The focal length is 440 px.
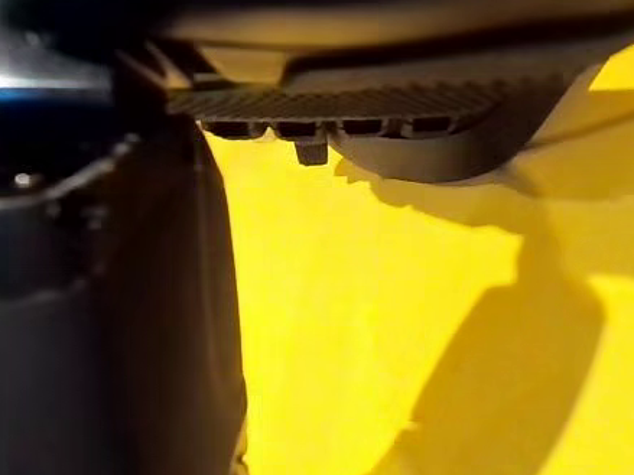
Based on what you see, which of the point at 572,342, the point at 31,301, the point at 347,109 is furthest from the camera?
the point at 572,342

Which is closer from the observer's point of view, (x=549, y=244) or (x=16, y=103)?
(x=16, y=103)

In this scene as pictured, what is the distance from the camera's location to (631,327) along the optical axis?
12.3cm

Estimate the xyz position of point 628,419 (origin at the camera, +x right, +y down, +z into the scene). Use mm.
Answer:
(78, 45, 115)

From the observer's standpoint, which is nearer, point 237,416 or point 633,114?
point 237,416

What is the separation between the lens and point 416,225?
15.0cm

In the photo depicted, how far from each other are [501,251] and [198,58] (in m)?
0.117

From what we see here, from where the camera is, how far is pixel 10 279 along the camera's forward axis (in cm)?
4.1

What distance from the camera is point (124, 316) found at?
47mm

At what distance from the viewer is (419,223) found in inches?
5.92

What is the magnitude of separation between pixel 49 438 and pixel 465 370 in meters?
0.118

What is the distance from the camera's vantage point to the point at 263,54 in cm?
5.4

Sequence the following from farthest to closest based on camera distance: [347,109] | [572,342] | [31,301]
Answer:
[572,342]
[347,109]
[31,301]

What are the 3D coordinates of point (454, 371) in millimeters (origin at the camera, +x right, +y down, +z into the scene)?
(42, 41, 137)

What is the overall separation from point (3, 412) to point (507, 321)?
0.423 ft

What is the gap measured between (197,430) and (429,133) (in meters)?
0.090

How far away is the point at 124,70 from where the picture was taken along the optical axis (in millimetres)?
50

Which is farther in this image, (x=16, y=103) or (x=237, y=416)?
(x=237, y=416)

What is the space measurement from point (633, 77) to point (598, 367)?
0.309 feet

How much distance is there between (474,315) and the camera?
0.139 metres

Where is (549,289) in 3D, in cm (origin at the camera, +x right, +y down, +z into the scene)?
(6.9, 1.6, 13.5)

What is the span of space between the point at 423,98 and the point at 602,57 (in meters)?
0.023

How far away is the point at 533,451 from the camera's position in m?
0.122
